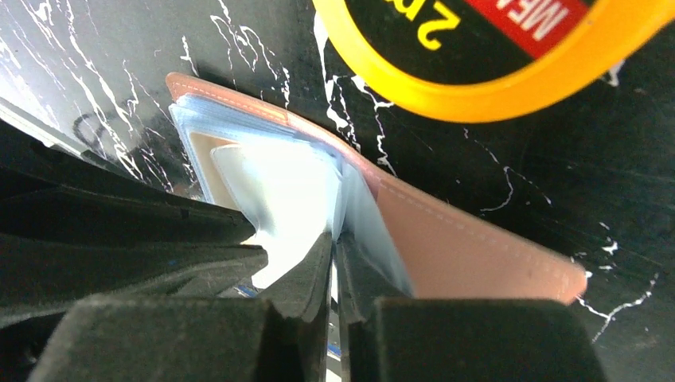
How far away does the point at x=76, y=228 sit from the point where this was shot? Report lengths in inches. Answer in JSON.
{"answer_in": 4.0}
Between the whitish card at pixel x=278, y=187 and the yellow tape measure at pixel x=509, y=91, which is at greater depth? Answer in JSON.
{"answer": "whitish card"}
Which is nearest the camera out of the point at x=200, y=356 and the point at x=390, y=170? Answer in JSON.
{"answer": "point at x=200, y=356"}
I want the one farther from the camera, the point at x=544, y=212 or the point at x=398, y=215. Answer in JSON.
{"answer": "point at x=398, y=215"}
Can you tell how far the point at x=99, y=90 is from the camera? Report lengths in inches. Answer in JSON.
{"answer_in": 8.1}
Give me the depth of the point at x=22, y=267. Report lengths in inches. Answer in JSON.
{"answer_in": 2.8}
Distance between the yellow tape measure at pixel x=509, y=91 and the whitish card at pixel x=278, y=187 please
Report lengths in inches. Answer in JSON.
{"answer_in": 3.9}
